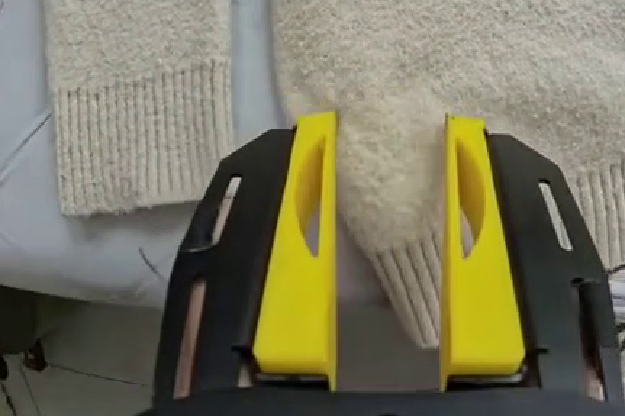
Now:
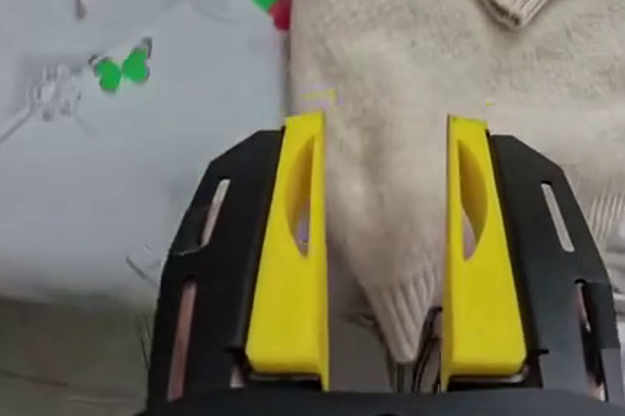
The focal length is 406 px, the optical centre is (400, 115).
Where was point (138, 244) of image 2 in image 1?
[159, 238]
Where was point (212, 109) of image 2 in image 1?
[228, 87]
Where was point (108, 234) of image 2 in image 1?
[134, 222]
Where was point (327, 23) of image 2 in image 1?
out of view
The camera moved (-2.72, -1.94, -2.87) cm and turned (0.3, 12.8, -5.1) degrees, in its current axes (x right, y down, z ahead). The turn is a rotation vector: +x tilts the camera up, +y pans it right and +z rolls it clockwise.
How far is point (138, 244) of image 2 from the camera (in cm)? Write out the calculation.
Same point in image 1: (159, 238)
Lens distortion: too large to triangulate
Estimated depth: about 17.8 cm
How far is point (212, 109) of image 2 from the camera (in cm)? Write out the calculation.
Same point in image 1: (228, 87)
Lens distortion: too large to triangulate
Estimated depth: about 19.8 cm
